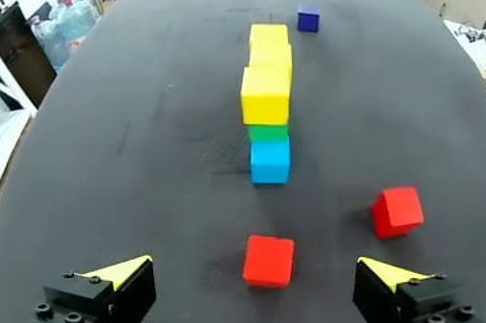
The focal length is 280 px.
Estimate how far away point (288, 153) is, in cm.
21.9
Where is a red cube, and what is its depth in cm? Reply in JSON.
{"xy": [268, 266], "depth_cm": 17.3}
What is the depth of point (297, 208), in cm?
22.6
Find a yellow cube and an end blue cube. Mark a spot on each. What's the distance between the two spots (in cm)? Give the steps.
Yellow cube: at (264, 91), depth ≈ 17.5 cm
End blue cube: at (271, 154), depth ≈ 21.9 cm
Offset across the image ≈ 4.0 cm
Depth offset = 21.9 − 17.5 = 4.4 cm
Total distance = √(offset across the image² + depth offset²) = √(4.0² + 4.4²) = 5.9 cm
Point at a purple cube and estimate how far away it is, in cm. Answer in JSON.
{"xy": [309, 15], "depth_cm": 34.3}
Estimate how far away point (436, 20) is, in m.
0.404
